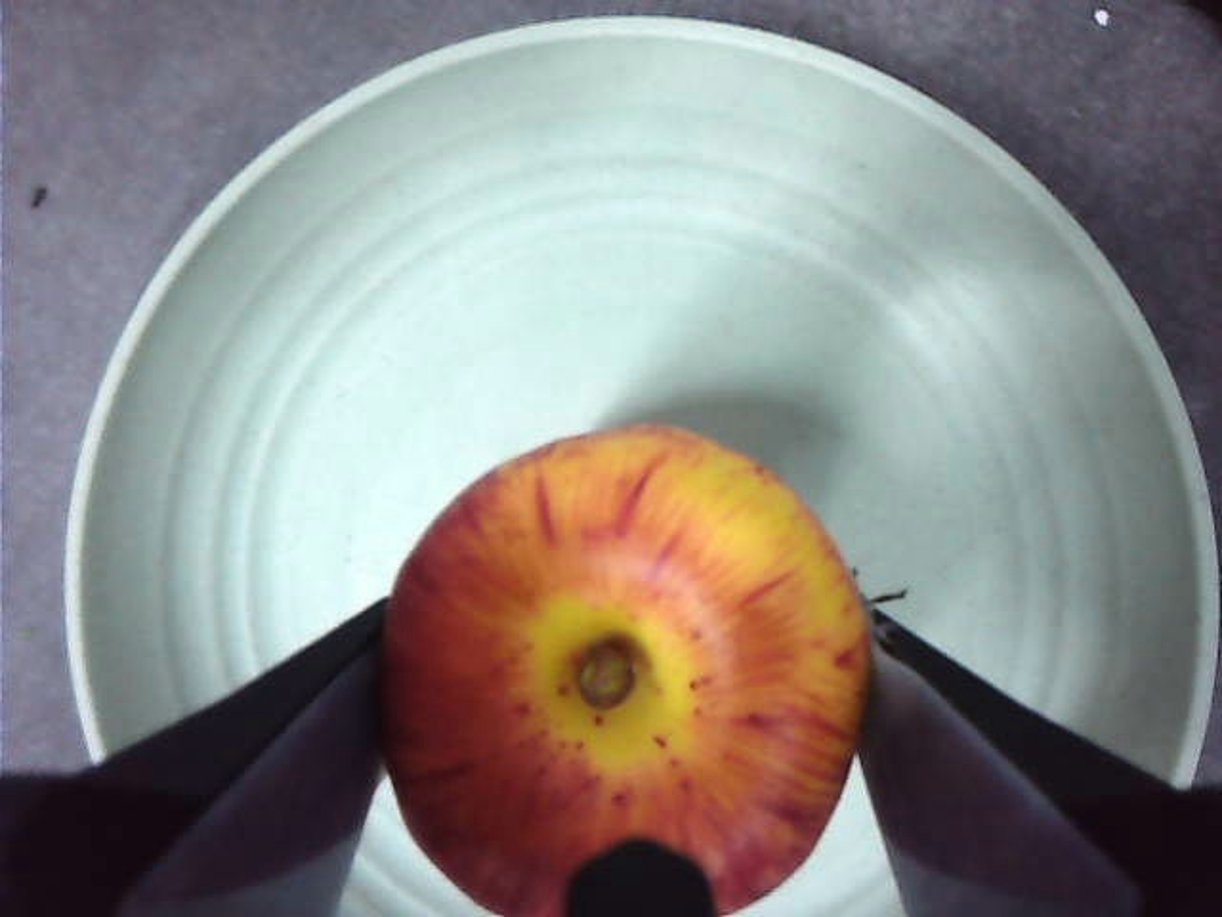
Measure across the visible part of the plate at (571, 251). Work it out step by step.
True size ≈ 18.6 cm
Edges: (103, 381), (1181, 408)
Size in the image = sqrt((1181 - 103)^2 + (408 - 381)^2) = 1078 px
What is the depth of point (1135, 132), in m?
0.16
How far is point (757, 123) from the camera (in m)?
0.15
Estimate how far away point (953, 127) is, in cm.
14.2
